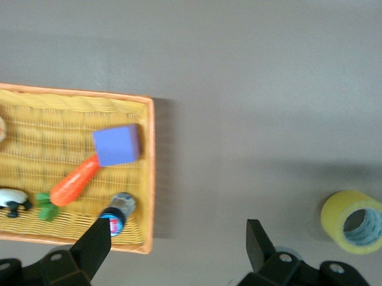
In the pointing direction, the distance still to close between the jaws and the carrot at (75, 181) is 10.1 in.
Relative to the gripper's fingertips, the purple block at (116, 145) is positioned 4.6 in left, 1.7 in up and 8.7 in forward.
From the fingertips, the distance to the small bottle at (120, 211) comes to 10.3 in.
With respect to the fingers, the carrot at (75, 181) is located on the left.
